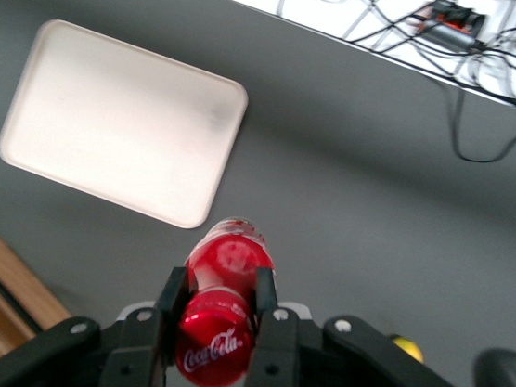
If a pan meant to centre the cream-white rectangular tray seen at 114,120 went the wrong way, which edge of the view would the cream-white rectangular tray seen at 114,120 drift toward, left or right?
Left

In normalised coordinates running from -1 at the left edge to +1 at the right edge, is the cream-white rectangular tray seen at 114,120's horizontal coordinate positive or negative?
Negative

